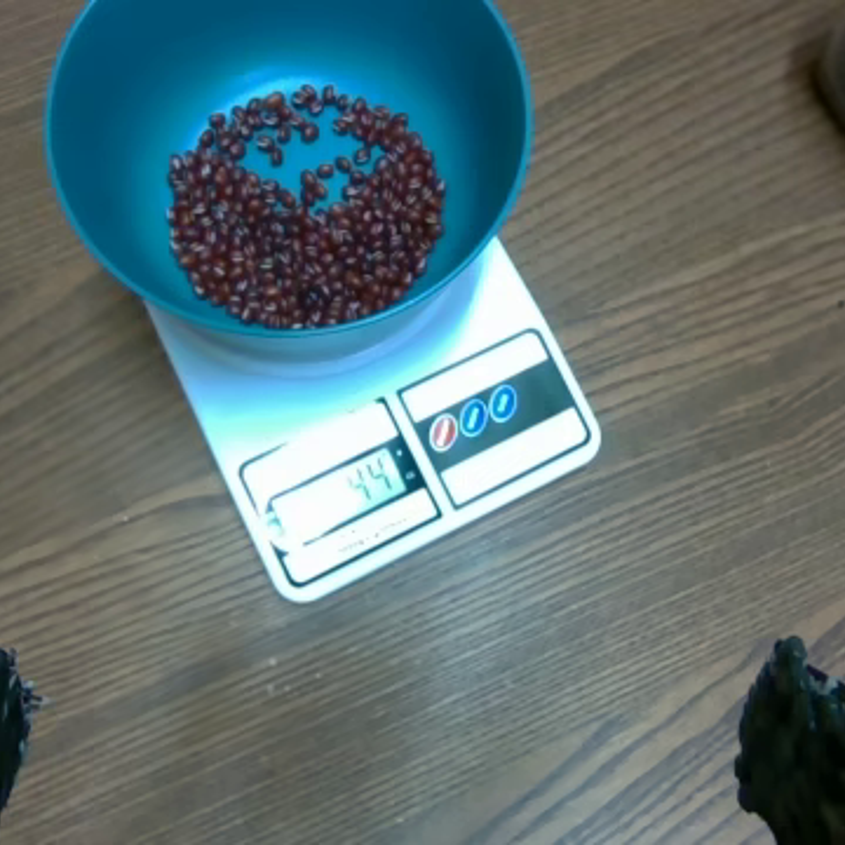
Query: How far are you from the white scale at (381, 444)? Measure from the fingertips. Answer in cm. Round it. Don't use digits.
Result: twenty-two centimetres
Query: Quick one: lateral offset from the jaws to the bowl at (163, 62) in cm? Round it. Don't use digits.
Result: nine centimetres to the left
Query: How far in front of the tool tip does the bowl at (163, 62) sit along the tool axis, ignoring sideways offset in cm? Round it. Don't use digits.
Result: twenty-six centimetres
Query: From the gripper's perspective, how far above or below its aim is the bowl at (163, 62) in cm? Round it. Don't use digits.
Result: seven centimetres up
